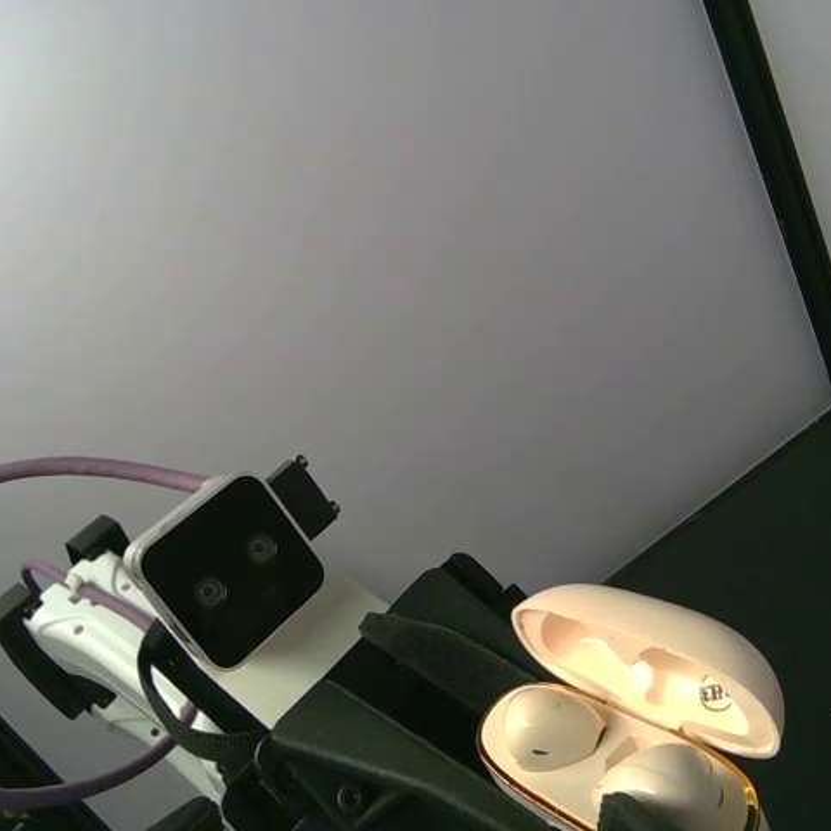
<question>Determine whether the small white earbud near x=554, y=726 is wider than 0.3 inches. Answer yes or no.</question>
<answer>yes</answer>
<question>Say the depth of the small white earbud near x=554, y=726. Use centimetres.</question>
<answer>13.9 centimetres</answer>
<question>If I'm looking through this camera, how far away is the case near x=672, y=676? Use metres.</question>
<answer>0.130 metres</answer>
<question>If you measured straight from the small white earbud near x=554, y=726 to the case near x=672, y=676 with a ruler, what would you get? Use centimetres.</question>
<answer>2.4 centimetres</answer>
